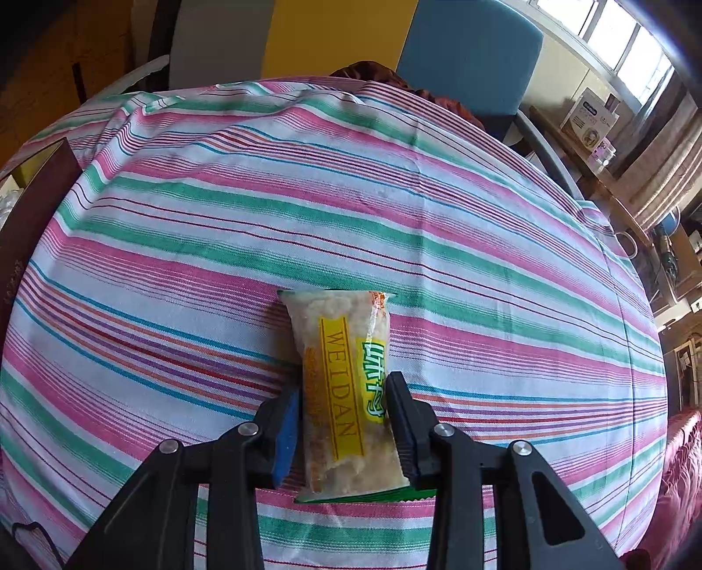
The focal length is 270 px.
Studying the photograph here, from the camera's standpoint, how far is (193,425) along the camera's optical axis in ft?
0.338

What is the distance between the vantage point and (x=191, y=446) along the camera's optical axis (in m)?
0.069

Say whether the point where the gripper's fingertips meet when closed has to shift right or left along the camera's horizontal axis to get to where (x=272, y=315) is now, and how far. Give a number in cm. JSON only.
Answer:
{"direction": "left", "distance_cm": 3.8}

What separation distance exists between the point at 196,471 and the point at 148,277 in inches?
4.63

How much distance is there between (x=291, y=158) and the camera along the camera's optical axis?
0.191m

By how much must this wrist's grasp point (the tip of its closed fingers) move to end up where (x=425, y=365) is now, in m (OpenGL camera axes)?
(0.043, 0.004, -0.012)

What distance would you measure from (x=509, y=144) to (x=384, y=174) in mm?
1093

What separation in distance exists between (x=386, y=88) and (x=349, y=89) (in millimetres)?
48

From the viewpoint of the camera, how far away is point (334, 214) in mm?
173

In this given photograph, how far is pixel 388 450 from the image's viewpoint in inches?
3.78

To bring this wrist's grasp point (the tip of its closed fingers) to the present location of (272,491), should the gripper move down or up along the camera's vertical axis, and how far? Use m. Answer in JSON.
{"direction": "down", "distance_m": 0.047}

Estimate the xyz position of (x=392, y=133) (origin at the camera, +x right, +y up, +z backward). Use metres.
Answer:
(0.047, 0.170, -0.225)

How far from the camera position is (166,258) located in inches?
5.30

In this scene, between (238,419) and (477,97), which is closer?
(238,419)

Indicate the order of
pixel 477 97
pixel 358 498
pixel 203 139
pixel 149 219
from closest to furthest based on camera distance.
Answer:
pixel 358 498 < pixel 149 219 < pixel 203 139 < pixel 477 97

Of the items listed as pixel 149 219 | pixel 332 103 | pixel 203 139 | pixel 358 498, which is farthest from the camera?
pixel 332 103

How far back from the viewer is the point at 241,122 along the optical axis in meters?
0.189

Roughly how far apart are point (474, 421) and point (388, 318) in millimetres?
81

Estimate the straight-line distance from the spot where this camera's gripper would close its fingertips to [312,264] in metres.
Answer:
0.069

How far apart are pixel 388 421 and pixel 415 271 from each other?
0.326ft

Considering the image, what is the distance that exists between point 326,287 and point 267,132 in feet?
0.517

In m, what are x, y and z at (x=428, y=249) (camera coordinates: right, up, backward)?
(0.057, 0.039, -0.177)

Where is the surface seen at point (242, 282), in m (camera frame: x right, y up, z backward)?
(-0.056, 0.013, -0.140)

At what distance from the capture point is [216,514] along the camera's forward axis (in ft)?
0.141

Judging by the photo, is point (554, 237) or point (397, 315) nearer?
point (397, 315)

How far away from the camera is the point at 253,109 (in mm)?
205

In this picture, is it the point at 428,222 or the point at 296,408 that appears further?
the point at 428,222
